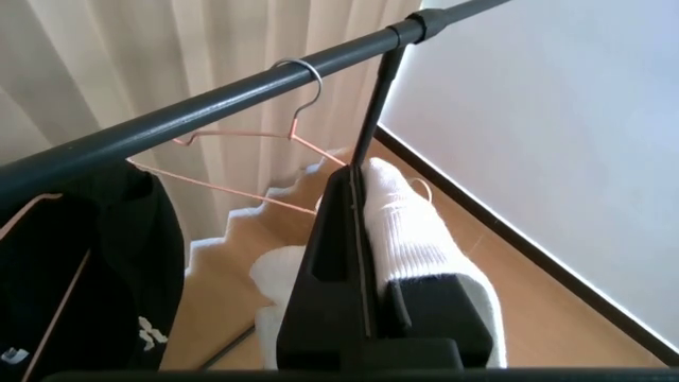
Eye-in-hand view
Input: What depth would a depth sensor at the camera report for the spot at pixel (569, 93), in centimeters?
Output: Close to 118cm.
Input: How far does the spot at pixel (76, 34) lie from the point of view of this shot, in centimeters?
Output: The depth is 60cm.
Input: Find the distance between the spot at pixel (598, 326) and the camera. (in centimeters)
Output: 148cm, roughly.
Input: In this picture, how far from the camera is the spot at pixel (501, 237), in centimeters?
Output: Depth: 169cm.
